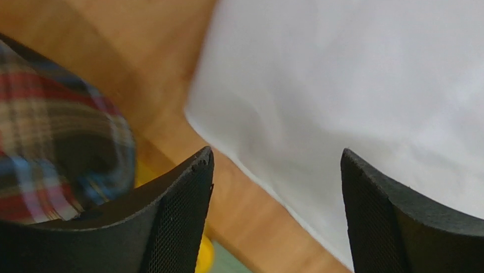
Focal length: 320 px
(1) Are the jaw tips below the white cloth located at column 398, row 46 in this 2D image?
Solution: yes
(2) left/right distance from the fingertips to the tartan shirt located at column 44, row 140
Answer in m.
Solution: left 0.130 meters
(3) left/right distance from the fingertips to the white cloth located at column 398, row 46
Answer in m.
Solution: right 0.108 meters
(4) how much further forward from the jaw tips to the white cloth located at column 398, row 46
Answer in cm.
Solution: 15.4 centimeters
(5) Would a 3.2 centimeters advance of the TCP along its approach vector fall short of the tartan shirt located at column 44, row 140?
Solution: no
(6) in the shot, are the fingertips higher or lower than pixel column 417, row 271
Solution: higher
